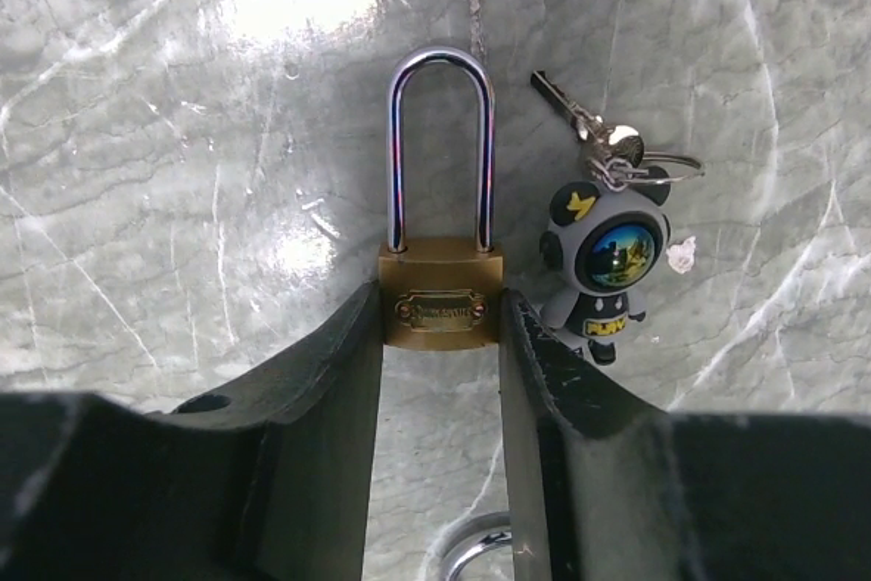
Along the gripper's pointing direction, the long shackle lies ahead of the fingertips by 27 mm.
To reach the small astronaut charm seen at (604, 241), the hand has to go right.
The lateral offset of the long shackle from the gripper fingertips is 3 mm left.
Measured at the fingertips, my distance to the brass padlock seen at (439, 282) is 11 mm.
